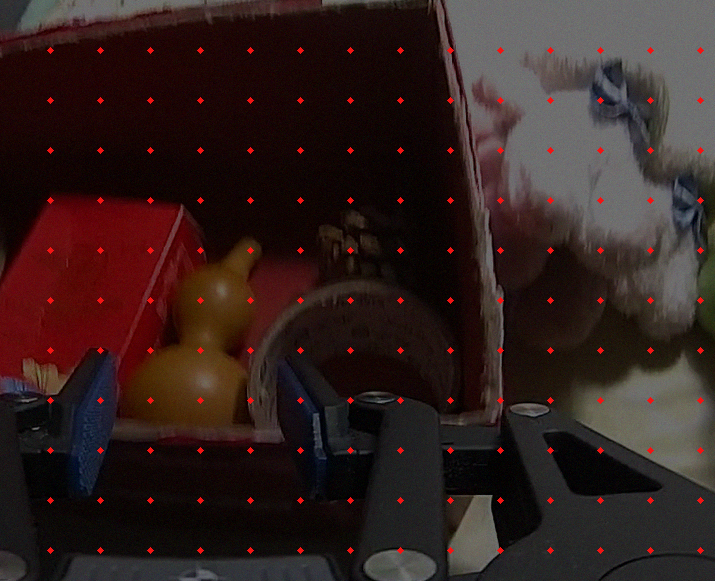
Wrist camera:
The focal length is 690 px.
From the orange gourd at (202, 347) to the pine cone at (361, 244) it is 92 mm.
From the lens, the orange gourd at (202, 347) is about 321 mm away.
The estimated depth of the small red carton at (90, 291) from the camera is 328 mm.
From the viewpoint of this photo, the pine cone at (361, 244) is 342 mm away.
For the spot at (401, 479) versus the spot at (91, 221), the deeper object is the spot at (91, 221).
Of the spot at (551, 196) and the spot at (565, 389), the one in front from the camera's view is the spot at (551, 196).
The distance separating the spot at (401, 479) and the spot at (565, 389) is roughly 269 mm.
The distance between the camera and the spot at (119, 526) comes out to 297 mm.
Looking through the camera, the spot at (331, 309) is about 326 mm away.
